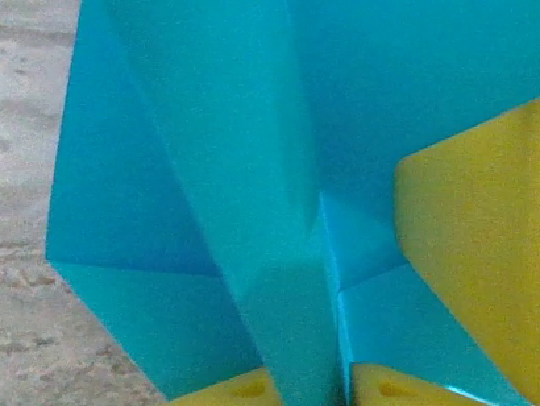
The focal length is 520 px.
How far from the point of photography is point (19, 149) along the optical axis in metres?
0.09

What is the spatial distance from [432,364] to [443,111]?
0.163 ft

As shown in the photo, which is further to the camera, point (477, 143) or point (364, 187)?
point (364, 187)

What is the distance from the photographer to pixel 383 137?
0.310 ft

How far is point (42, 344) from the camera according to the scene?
0.09 metres

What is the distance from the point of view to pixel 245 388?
0.08 metres

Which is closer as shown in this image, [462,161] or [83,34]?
[462,161]

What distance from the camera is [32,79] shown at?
0.287 feet

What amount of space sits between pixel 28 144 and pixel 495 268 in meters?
0.07

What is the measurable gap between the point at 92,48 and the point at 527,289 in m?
0.07

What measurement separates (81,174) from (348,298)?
54mm

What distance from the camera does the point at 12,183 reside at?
0.09m

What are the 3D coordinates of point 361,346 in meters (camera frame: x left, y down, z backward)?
(-0.018, 0.028, -0.101)

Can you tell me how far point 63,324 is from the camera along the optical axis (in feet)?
0.31

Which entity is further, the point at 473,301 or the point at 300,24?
the point at 300,24

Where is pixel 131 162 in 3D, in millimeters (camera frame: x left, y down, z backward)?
(23, -7, -90)

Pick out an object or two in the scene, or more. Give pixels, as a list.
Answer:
- plane (282, 79)

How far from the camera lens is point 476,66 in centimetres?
9.5
